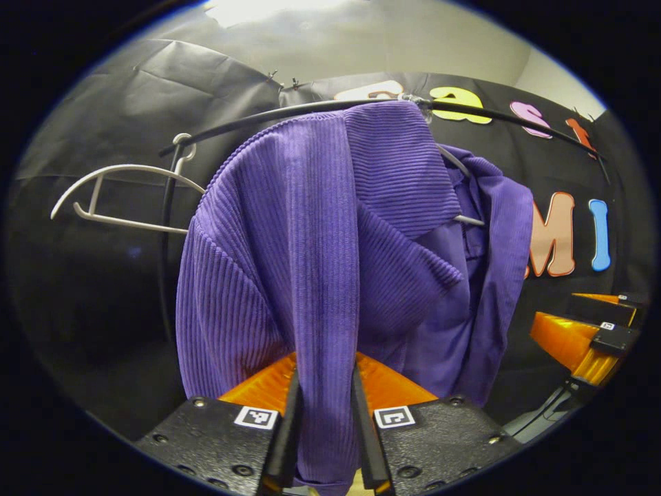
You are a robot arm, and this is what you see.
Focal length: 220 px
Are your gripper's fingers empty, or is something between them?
They aren't empty; a strip of the garment is between them.
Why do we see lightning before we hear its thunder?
Light travels much faster through air than sound does.
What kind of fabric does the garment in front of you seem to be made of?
Ribbed corduroy
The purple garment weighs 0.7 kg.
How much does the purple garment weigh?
The purple garment weighs 0.7 kg.
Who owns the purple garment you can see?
Can't tell from the photo
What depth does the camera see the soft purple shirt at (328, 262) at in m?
approximately 0.108 metres
